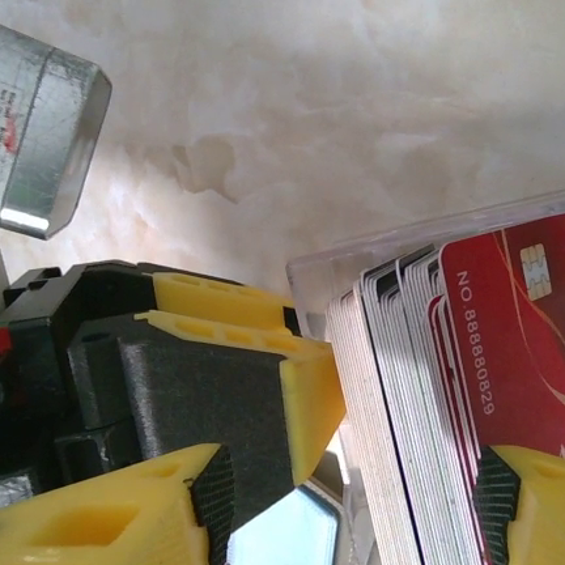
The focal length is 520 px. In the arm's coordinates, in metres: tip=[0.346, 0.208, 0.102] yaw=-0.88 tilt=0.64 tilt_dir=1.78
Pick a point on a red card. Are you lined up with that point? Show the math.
Red card: at (555, 328)
Where the gripper would land if it went straight down: (510, 342)
Error right in the picture ≈ 0.025 m
Error up in the picture ≈ 0.022 m
Picture right, in the arm's axes = (cos(yaw), sin(yaw)) = (cos(-0.88), sin(-0.88)) = (0.637, -0.771)
Picture up, in the arm's axes = (-sin(yaw), cos(yaw)) = (0.771, 0.637)
Move = error right × picture right + error up × picture up = 0.025 × (0.637, -0.771) + 0.022 × (0.771, 0.637) = (0.033, -0.005) m
New position = tip + move = (0.346, 0.208) + (0.033, -0.005) = (0.379, 0.203) m
Length of the move = √(0.033² + (-0.005)²) = 0.033 m
Lined up (within 0.02 m)? 0.033 ≥ 0.02, so no
